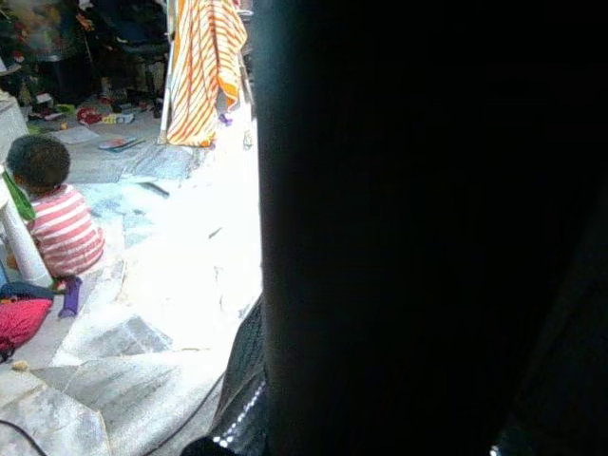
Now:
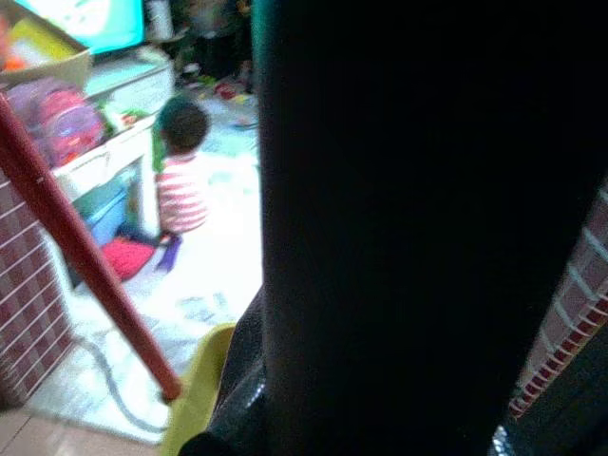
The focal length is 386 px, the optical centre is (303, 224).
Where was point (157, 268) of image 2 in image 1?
[60, 317]
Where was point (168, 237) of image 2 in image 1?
[64, 283]
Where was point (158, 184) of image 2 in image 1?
[34, 232]
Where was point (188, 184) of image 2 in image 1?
[71, 222]
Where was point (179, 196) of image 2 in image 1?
[63, 236]
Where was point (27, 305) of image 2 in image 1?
out of view
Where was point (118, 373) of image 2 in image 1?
[42, 436]
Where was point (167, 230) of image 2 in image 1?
[60, 276]
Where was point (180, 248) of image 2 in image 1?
[80, 290]
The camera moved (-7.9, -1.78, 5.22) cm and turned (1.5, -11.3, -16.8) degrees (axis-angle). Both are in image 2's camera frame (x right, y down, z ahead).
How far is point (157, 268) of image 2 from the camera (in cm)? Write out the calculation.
In image 1: (60, 317)
Lens distortion: small
With the camera's turn undone = (60, 317) rotated by (-1.5, 11.3, 16.8) degrees = (138, 261)
Shift in x = 138 - 157 = -19 px
Pixels from centre = 138 - 303 = -165 px
Depth = (focal length * move right - pixels from centre * move ahead) / shift = (386 * (-7.9) - (-165) * 5.22) / (-19) = (-3049.4 - (-861.3)) / (-19) = -2188.1 / (-19) = 115.2 cm
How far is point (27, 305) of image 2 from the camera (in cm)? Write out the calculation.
In image 1: out of view, so can't triangulate
Estimated depth ≈ 75.1 cm
